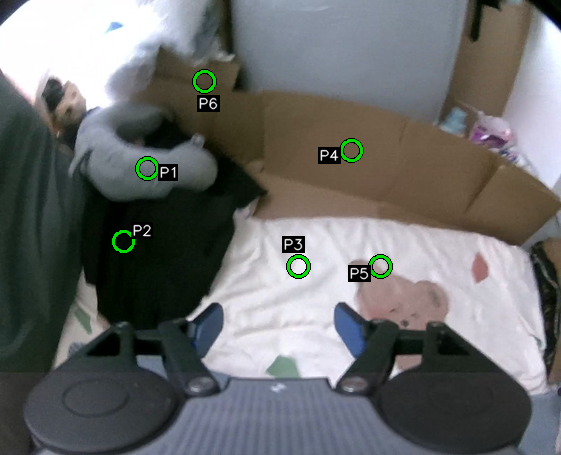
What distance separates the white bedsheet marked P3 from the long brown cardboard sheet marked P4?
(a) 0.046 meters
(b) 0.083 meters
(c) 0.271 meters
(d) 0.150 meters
c
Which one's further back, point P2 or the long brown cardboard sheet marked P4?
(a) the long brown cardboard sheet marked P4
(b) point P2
a
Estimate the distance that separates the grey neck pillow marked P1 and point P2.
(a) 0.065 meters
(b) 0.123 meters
b
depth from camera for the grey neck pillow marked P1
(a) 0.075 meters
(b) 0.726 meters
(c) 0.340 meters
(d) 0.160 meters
c
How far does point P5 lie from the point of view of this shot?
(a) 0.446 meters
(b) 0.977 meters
a
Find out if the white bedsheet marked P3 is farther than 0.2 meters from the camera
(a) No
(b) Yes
b
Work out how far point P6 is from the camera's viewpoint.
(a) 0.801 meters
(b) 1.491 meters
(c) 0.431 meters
c
